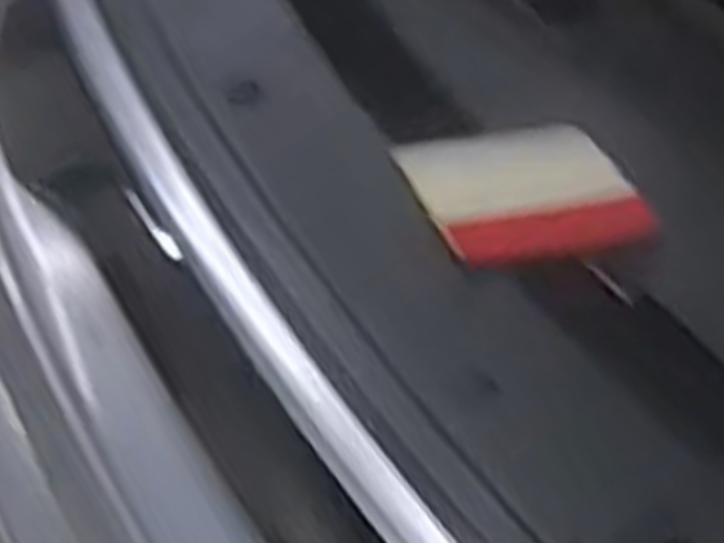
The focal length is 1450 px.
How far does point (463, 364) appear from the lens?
0.608m

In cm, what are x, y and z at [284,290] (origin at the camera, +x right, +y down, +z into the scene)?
(-3.4, 0.8, 63.5)

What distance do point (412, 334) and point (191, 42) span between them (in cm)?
17.1

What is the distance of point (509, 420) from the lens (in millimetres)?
596

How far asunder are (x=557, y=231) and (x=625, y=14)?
0.149 meters

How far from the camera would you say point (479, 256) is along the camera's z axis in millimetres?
627

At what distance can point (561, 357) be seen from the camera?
1.987ft

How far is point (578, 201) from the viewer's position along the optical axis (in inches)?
25.63

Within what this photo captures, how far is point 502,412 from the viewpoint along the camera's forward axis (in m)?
0.598

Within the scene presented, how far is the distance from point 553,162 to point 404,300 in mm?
100

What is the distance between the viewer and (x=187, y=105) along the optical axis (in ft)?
2.190

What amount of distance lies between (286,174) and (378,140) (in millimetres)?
44

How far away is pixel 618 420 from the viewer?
589mm

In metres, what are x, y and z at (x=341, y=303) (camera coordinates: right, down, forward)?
(-0.009, 0.014, 0.635)

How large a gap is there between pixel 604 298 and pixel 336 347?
0.117 metres

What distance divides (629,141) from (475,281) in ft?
0.365

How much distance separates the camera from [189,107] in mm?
668

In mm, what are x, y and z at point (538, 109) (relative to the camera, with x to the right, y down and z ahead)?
(83, -76, 684)
